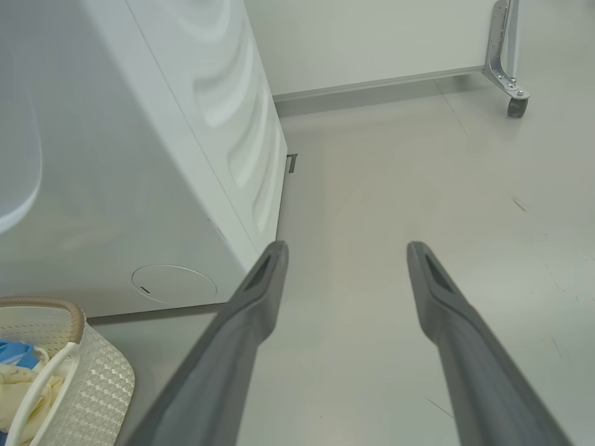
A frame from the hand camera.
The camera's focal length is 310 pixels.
how far away is the caster @ x=517, y=105 from the basket @ x=88, y=383
Tell me briefly. Answer: Looks like 0.974 m.
Which is closest to the camera between the white washing machine @ x=125, y=155 and the caster @ x=517, y=105? Answer in a sentence. Answer: The white washing machine sits closer.
how far away is the spot at pixel x=277, y=385 from the camera in this shot
Tell me briefly. Answer: Maybe 0.406 m.
